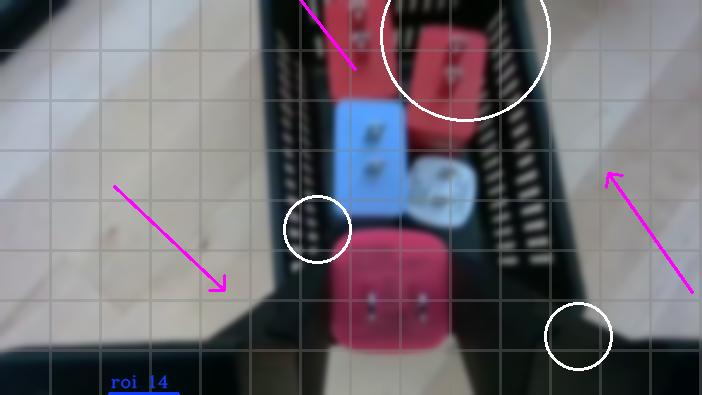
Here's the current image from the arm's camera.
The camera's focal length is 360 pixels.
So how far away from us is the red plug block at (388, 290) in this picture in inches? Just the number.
3.7

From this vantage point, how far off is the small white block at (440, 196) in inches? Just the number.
5.6

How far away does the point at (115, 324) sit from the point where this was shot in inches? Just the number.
7.2

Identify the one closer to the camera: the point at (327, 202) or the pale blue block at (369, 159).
pale blue block at (369, 159)

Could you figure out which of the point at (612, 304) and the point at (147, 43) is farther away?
point at (147, 43)

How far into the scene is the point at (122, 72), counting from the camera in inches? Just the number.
8.2

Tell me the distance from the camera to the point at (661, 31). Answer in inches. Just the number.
8.1

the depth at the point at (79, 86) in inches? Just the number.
8.1

